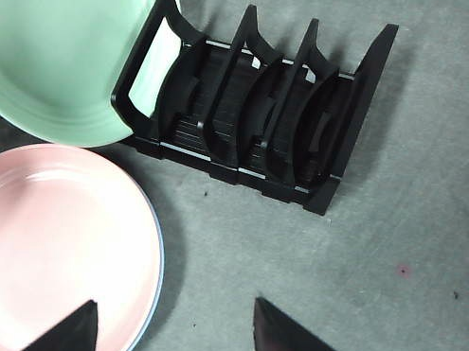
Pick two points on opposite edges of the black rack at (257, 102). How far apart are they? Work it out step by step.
Real span ~ 16.8 cm
Edges: (136, 42), (362, 121)
Apparent span = sqrt((362 - 136)**2 + (121 - 42)**2) = 239 px
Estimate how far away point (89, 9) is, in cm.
35.1
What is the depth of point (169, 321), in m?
0.338
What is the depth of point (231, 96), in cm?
36.6
